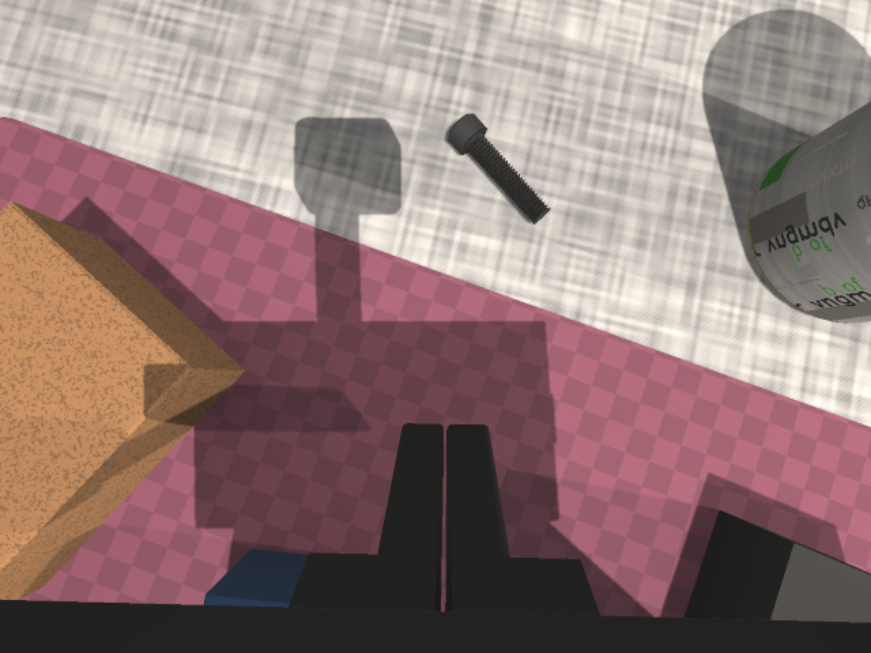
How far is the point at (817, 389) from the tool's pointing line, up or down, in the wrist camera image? Up 6 millimeters
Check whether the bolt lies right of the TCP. Yes
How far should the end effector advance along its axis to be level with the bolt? Approx. 44 millimeters
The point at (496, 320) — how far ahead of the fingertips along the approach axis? Approx. 31 millimeters
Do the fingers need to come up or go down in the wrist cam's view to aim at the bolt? Up
